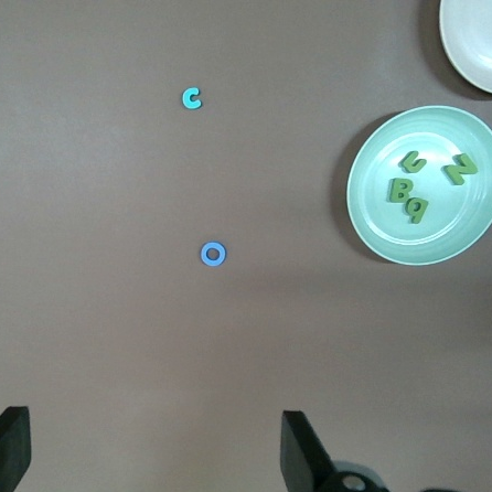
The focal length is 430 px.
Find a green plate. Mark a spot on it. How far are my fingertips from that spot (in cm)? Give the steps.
Where the fingertips would meet: at (156, 431), depth ≈ 16.4 cm
Green plate: at (426, 186), depth ≈ 55.4 cm
Forward = object depth - fingertip depth = 55.4 - 16.4 = 39.0 cm
Right of the fingertips ≈ 32.7 cm
Down from the fingertips ≈ -17.0 cm
Straight-line distance = sqrt(forward^2 + right^2 + down^2) = sqrt(39.0^2 + 32.7^2 + (-17.0)^2) = 53.7 cm
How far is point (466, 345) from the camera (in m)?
0.610
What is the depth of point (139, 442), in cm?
65.9
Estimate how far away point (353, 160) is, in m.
0.554
